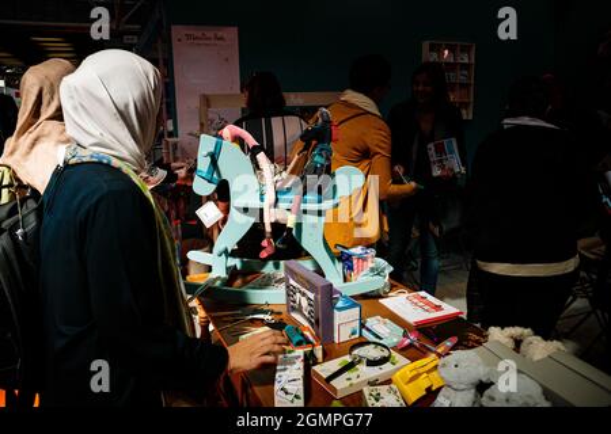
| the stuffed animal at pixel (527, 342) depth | 1.69 meters. |
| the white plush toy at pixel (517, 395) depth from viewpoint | 1.42 meters. |
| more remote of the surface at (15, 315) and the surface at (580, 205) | The surface at (580, 205). |
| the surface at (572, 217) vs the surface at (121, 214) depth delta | 0.86 meters. |
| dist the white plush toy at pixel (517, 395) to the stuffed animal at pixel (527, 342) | 0.30 meters. |
